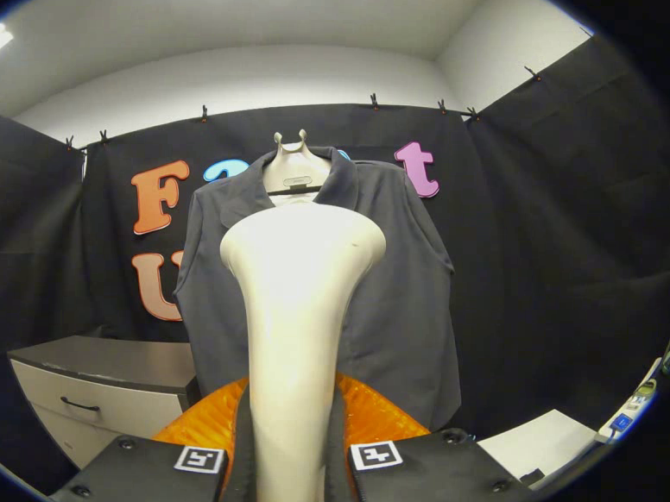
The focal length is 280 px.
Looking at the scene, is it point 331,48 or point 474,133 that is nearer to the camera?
point 474,133

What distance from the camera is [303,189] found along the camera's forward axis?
18.86 inches

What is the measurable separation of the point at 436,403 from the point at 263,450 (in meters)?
0.452

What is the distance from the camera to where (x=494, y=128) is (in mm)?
1147

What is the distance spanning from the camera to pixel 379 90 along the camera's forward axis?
133.7 cm

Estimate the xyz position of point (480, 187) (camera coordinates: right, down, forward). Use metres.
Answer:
(0.686, -0.335, 1.164)

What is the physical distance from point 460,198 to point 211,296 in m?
1.110

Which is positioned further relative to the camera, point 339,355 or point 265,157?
point 265,157

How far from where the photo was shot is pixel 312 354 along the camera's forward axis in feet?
0.351

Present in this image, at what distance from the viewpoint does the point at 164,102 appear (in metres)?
1.137

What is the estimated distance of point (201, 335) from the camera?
0.375 metres

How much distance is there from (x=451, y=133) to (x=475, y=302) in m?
0.915

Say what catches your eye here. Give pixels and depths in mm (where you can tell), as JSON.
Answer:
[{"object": "clothes", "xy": [404, 299], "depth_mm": 428}, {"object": "pale hanger", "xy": [292, 166]}, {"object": "low cabinet", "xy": [102, 385], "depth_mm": 329}, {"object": "small square black-and-white marker", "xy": [199, 459], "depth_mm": 51}, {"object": "orange ribbed dome", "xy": [374, 416], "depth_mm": 91}, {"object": "garment steamer", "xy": [296, 308], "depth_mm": 115}]

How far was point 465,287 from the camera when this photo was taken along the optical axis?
107.7cm

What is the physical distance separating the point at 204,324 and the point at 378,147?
1.082 meters

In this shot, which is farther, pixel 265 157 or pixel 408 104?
pixel 408 104

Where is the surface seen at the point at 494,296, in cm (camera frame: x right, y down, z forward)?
(70.3, 21.4, 108.0)

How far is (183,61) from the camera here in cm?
123.1
